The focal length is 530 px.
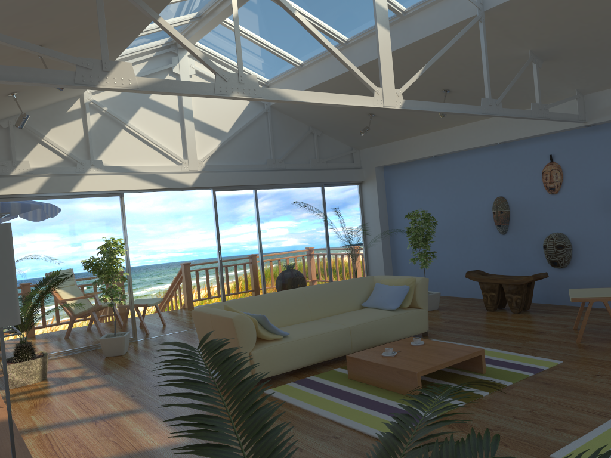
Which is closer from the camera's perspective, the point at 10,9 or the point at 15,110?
the point at 10,9

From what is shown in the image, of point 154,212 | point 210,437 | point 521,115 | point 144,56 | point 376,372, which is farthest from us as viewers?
point 154,212

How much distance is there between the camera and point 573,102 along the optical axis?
6.29m

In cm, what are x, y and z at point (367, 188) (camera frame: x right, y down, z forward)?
(110, -72, 932)

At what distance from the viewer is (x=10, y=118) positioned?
6236 mm

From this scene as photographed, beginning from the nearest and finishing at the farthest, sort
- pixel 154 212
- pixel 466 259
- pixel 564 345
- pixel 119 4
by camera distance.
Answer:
pixel 119 4
pixel 564 345
pixel 466 259
pixel 154 212

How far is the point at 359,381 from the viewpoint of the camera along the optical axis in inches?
172

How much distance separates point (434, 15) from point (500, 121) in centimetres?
211

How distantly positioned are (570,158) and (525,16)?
2.22m

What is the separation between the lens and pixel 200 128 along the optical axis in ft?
25.3

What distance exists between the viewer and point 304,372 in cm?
484

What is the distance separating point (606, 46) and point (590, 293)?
2464mm

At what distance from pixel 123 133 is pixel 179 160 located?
0.83m

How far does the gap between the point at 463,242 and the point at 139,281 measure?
28.8ft

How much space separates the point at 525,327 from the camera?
19.0ft

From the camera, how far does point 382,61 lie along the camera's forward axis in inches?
169

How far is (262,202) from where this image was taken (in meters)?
8.22

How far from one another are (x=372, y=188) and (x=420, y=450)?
821 cm

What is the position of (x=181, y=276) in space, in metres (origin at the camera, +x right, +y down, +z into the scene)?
(-2.28, 0.87, 9.71)

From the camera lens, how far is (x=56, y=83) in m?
2.87

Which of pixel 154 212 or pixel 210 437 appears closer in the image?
pixel 210 437

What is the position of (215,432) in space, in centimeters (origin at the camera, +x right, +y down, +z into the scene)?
(-22, 48, 126)

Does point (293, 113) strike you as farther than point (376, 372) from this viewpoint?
Yes
